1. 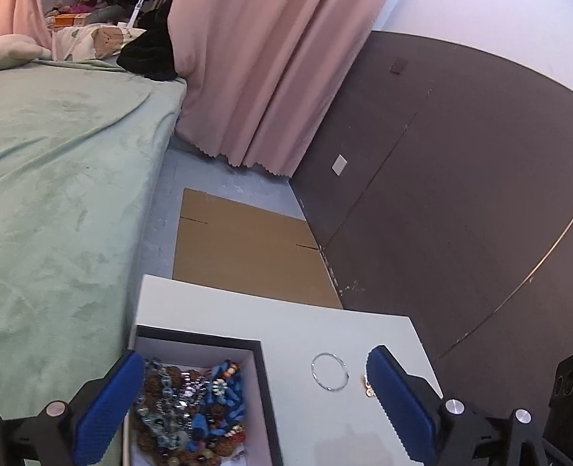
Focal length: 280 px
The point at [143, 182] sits 17.1 inches from the camera.
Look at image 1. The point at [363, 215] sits 46.1 inches from the camera.
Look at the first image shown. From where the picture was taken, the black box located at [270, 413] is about 7.0 inches away.
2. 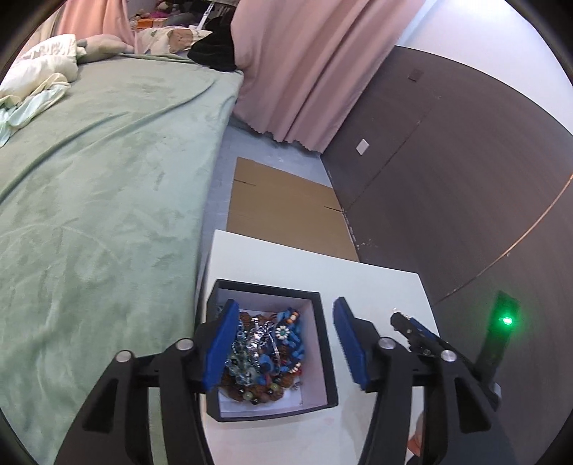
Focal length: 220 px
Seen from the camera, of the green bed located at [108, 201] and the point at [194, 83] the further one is the point at [194, 83].
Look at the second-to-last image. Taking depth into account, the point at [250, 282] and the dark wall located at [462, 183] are 32.0 inches apart.
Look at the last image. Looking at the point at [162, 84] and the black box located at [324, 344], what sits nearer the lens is the black box located at [324, 344].
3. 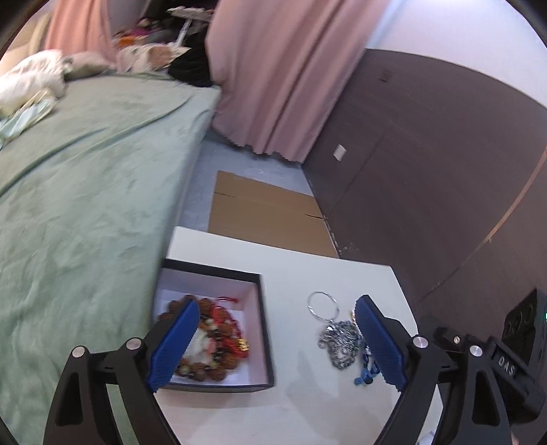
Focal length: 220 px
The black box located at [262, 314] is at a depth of 7.7 inches.
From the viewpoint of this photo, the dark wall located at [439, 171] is 25.8 inches away.
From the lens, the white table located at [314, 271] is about 13.6 inches away.
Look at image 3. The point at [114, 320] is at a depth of 6.7 inches.
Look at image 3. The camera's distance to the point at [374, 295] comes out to 14.0 inches.
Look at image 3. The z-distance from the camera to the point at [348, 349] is 10.0 inches.
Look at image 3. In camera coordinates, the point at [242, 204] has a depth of 45.5 inches.
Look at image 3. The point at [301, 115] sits 57.1 inches from the camera.
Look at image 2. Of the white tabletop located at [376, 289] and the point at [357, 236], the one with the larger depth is the point at [357, 236].
